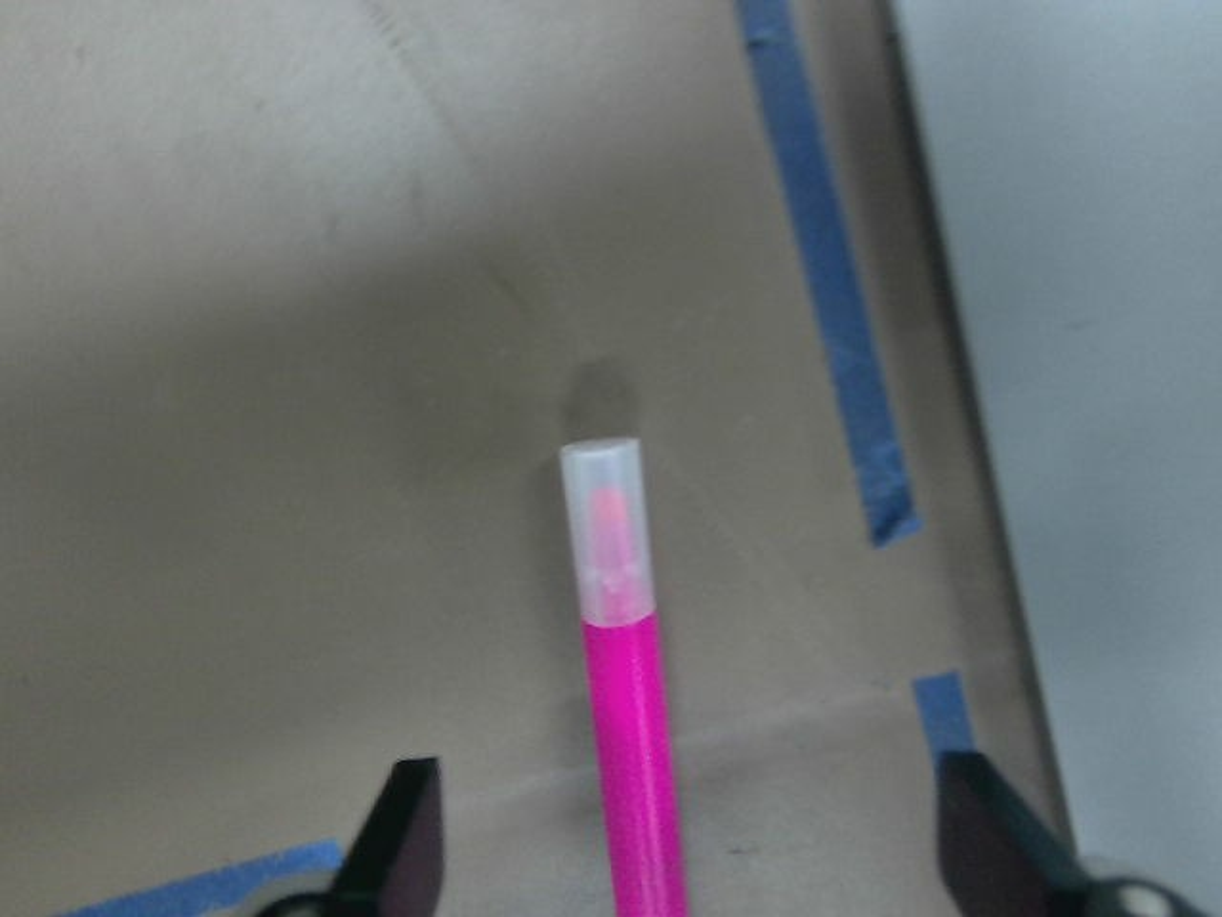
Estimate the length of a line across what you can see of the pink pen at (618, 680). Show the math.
Physical span ≈ 1.5 cm
Edge pixels: (588, 684), (662, 675)
Span in pixels = √((662 - 588)² + (684 - 675)²) = 75 px
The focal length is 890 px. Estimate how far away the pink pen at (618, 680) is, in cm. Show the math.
Distance = focal length · physical span / span in pixels = 890 · 1.5 / 75 = 17.8 cm
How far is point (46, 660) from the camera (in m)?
0.196
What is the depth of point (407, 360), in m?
0.182
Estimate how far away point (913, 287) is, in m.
0.176
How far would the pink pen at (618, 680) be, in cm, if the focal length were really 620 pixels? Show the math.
Distance = focal length · physical span / span in pixels = 620 · 1.5 / 75 = 12.4 cm
